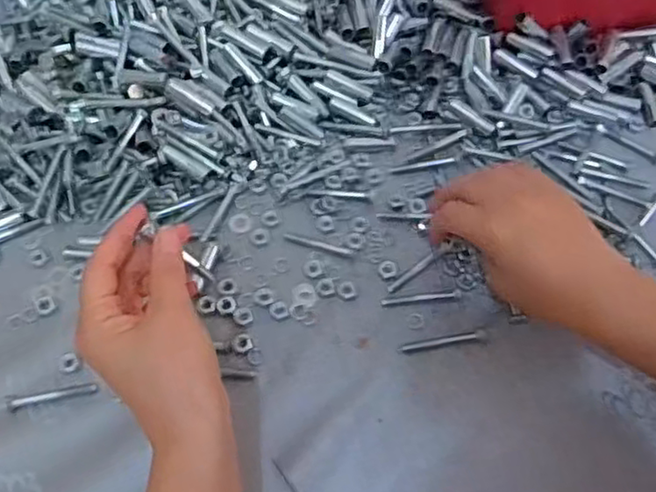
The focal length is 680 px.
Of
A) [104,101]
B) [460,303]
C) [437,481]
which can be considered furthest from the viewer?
[104,101]

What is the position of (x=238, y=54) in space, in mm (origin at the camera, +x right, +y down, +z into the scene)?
(-70, -150, 540)

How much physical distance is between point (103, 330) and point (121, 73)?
0.806 ft

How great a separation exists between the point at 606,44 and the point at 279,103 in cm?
26.7

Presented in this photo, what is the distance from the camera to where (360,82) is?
541mm

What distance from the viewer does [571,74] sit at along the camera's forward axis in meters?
0.54

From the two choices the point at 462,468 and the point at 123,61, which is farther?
the point at 123,61

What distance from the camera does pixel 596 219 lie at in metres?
0.49

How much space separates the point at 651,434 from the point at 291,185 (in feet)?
0.99

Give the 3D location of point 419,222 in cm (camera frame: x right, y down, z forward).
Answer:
(6.8, -1.7, 49.8)

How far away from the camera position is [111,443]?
1.423 feet

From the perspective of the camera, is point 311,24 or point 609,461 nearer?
point 609,461

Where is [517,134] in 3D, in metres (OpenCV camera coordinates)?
(0.147, -0.086, 0.523)

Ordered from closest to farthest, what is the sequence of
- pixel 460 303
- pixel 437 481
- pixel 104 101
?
pixel 437 481, pixel 460 303, pixel 104 101

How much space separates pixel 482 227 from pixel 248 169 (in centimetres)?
19.5

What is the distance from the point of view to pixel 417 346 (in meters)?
0.46

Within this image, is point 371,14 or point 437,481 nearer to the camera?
point 437,481

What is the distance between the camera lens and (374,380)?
0.45 m

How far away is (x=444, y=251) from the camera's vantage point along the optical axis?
1.598ft

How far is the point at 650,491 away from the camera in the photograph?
41.5 cm

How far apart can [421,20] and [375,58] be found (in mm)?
64

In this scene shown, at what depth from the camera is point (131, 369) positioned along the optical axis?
350 millimetres

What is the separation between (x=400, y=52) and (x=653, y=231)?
0.773ft
